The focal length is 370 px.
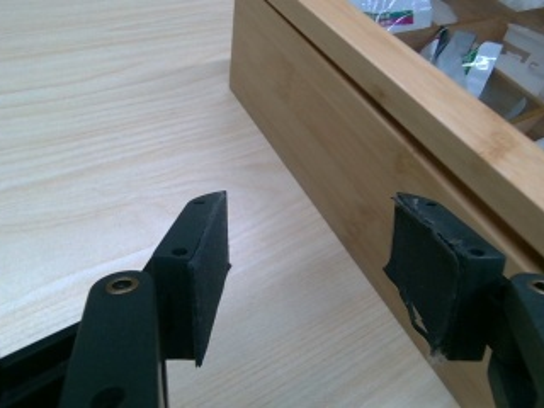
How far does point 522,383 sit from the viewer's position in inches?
2.48

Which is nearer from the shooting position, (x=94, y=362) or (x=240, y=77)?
(x=94, y=362)

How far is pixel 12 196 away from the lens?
18.4 centimetres

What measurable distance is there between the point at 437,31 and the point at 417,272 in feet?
0.516

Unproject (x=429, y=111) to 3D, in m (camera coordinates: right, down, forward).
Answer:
(0.051, -0.030, 0.119)

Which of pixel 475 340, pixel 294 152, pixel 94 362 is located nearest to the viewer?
pixel 94 362

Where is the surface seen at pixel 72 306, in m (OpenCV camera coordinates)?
(-0.084, 0.043, 0.156)

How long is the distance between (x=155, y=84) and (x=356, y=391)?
8.61 inches

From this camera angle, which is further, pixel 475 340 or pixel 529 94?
pixel 529 94

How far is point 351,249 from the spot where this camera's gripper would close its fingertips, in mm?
79

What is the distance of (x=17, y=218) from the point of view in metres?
0.177

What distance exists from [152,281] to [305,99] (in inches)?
5.25

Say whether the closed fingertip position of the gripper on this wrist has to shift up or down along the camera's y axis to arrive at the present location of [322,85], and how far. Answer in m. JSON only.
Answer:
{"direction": "up", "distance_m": 0.060}

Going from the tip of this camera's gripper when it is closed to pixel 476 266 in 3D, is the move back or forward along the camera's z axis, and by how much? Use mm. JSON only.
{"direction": "back", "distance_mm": 44}

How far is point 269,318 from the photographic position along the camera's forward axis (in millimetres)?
163

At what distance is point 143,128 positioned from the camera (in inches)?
8.80

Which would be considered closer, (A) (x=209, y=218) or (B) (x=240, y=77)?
(A) (x=209, y=218)

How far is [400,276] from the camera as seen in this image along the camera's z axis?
0.306 ft

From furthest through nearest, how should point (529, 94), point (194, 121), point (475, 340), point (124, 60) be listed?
point (124, 60), point (194, 121), point (529, 94), point (475, 340)

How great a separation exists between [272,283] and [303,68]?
0.102 meters

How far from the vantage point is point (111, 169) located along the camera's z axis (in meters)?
0.202

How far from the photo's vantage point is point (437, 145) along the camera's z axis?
0.394 ft

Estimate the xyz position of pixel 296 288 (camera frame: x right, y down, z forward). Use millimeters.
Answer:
(12, 40, 174)

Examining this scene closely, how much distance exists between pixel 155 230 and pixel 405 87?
0.424 feet

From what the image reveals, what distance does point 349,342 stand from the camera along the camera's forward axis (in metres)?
0.161

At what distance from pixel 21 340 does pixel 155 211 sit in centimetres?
7.7

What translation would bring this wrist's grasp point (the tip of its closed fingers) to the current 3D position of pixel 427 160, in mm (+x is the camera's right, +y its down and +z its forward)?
(42, -23, 15)
